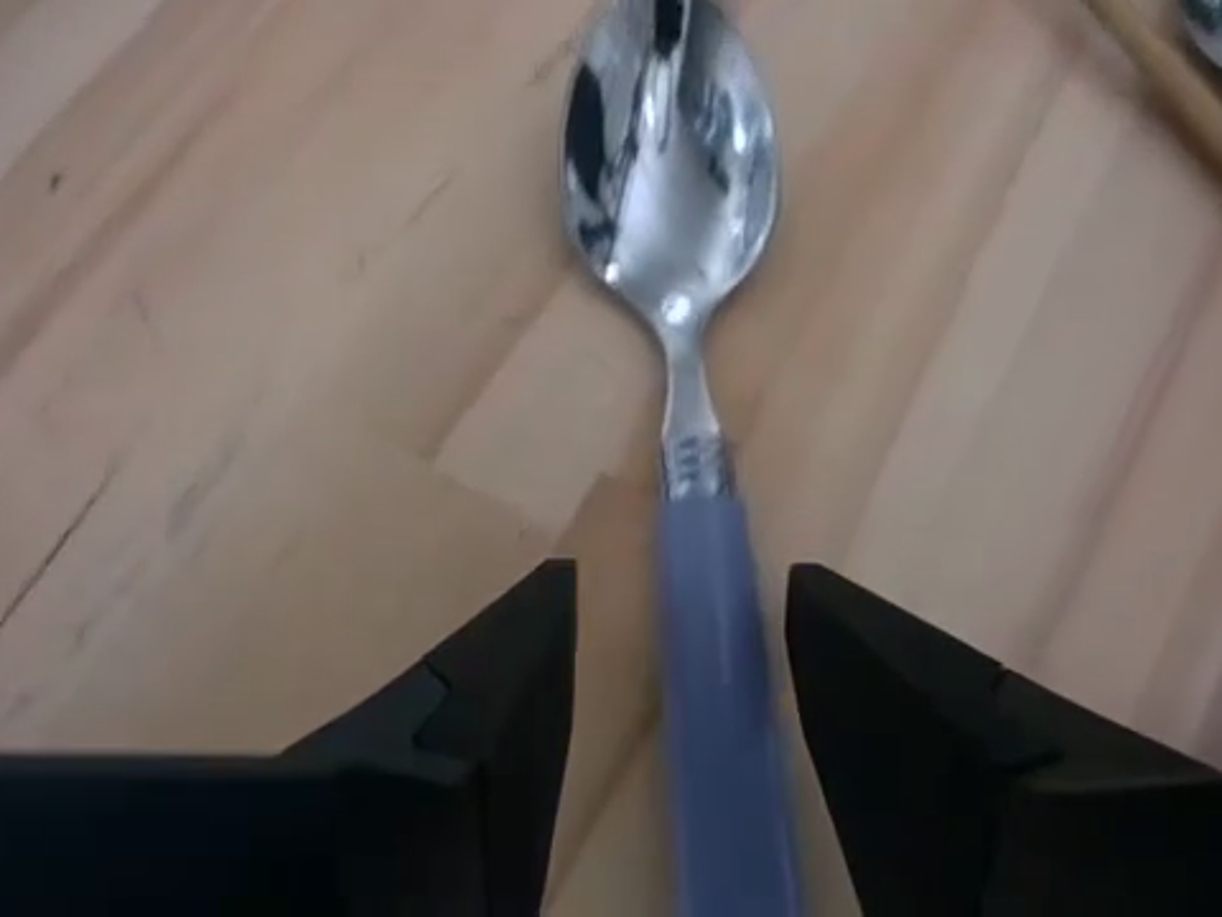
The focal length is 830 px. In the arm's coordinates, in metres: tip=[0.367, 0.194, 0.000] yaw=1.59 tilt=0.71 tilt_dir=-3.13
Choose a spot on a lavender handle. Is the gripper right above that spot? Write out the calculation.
Lavender handle: pixel (721, 676)
Going straight down, the gripper lands at: (697, 610)
Gap right in the image ~ 0.002 m
Gap up in the image ~ -0.009 m
Image right, in the arm's axes = (cos(yaw), sin(yaw)) = (cos(1.59), sin(1.59)) = (-0.019, 1.000)
Image up, in the arm's axes = (-sin(yaw), cos(yaw)) = (-1.000, -0.019)
Move = gap right * image right + gap up * image up = 0.002 * (-0.019, 1.000) + (-0.009) * (-1.000, -0.019) = (0.009, 0.002) m
Goal = tip + move = (0.367, 0.194) + (0.009, 0.002) = (0.376, 0.196) m
Length of the move = sqrt(0.009**2 + 0.002**2) = 0.009 m
Lined up (within 0.02 m)? 0.009 < 0.02, so yes
